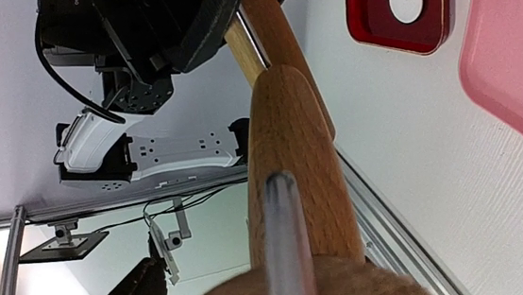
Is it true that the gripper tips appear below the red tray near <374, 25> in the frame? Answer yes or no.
yes
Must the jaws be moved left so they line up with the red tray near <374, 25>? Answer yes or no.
no
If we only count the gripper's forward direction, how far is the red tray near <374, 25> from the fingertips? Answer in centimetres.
34.3 centimetres
